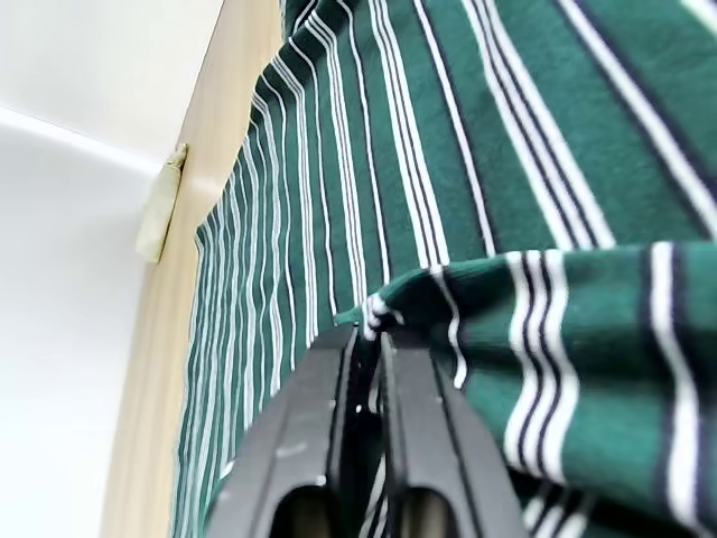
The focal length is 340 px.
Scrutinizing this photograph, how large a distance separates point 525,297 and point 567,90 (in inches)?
2.28

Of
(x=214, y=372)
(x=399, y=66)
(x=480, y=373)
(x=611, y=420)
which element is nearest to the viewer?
(x=611, y=420)

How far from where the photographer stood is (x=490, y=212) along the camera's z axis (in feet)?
0.31

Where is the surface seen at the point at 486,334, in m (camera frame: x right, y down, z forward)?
(0.027, 0.010, 0.076)

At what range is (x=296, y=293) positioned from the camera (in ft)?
0.56

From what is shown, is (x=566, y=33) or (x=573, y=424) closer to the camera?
(x=573, y=424)

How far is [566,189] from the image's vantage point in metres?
0.08

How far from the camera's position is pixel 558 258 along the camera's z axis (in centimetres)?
6.6

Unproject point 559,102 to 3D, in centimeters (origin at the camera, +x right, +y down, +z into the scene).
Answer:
(5.0, -4.8, 8.7)

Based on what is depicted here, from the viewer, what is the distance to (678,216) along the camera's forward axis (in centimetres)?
6.6

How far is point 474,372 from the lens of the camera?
0.260ft

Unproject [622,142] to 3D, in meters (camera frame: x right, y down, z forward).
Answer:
(0.058, -0.033, 0.075)

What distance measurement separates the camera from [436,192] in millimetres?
105

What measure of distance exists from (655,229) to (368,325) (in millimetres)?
67

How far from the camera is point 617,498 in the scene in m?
0.05

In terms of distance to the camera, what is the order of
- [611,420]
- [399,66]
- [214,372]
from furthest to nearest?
[214,372] > [399,66] > [611,420]

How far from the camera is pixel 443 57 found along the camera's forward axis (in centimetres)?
12.2

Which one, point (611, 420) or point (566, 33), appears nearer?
point (611, 420)

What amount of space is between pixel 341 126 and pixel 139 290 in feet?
2.33

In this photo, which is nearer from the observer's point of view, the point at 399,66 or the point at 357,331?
the point at 357,331

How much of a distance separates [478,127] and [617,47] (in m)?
0.04
